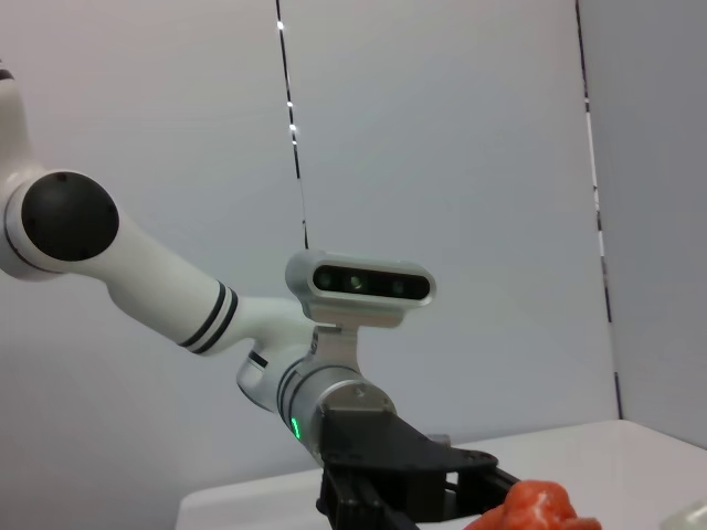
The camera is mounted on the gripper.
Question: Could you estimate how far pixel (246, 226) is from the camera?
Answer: Pixel (246, 226) sits about 86.1 cm away.

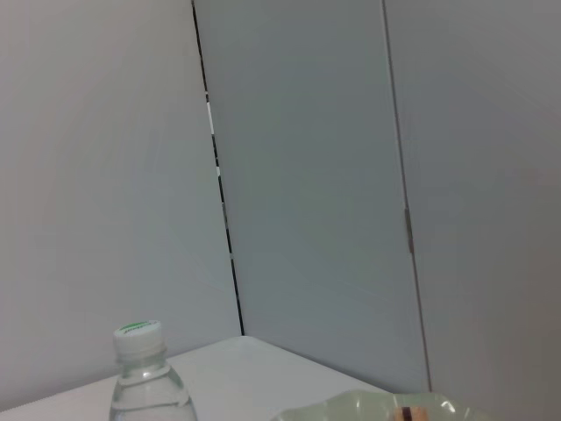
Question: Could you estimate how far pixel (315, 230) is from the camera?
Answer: Pixel (315, 230) sits about 68.4 cm away.

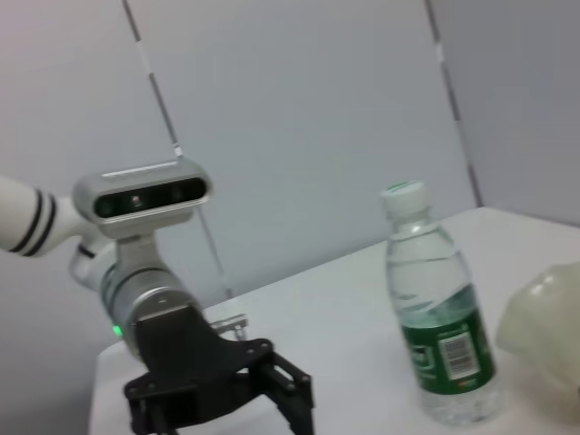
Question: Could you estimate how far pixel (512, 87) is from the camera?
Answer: Pixel (512, 87) sits about 78.8 cm away.

